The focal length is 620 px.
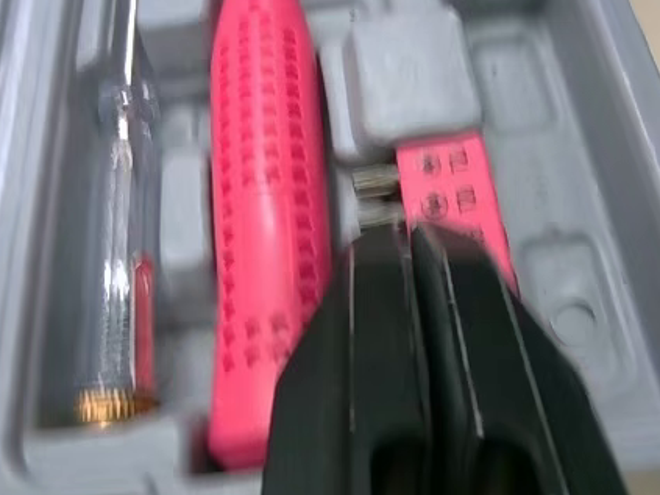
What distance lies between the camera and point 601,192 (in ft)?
0.374

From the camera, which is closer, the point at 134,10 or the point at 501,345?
the point at 501,345

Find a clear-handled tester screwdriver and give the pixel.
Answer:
(124, 261)

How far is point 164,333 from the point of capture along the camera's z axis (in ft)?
0.380

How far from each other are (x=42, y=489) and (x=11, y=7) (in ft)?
0.328

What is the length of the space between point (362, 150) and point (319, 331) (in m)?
0.044

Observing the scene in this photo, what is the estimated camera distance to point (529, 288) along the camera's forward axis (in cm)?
11.1

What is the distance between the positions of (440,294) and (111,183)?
0.245ft

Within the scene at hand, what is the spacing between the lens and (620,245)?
110 mm

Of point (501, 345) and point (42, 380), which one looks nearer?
point (501, 345)

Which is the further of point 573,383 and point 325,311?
point 325,311

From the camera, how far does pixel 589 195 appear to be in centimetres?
11.5

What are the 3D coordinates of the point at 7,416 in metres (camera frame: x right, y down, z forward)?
(-0.047, 0.025, 0.092)

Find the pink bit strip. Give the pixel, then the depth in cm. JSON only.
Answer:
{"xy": [454, 188], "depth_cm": 10.5}

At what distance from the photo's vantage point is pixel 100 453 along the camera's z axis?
0.298 ft

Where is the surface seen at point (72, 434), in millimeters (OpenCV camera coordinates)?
(-39, 28, 94)

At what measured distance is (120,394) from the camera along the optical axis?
9.9cm

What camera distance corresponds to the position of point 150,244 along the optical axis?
4.53 inches

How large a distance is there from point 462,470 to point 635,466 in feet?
0.137
